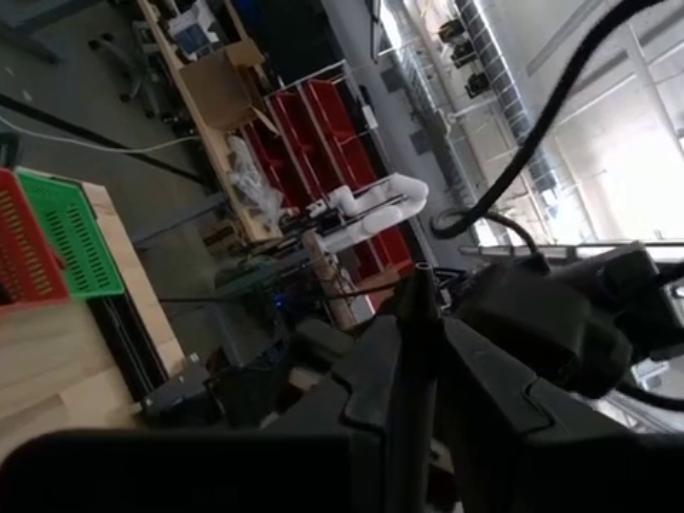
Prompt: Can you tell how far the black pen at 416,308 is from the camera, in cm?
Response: Roughly 10.1 centimetres from the viewpoint.

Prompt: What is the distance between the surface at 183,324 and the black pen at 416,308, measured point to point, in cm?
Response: Straight line: 259.4 centimetres.

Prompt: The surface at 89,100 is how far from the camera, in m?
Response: About 2.979 metres from the camera.

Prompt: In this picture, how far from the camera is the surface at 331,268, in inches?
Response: Estimated at 89.1 inches.

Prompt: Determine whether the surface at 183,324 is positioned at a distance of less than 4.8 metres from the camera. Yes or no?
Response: yes

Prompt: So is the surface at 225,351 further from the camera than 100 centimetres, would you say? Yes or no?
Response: yes

